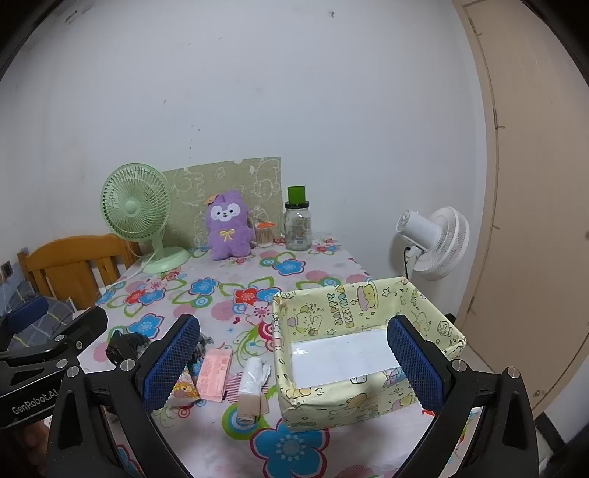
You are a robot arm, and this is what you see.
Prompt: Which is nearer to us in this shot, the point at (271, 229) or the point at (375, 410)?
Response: the point at (375, 410)

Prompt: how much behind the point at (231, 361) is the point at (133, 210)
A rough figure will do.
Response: 167 mm

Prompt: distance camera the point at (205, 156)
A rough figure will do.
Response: 664 mm

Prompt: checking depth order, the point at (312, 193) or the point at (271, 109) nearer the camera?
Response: the point at (271, 109)

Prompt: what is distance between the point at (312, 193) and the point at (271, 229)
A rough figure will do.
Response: 197 mm

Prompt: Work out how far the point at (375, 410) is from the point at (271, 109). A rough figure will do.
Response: 796 mm

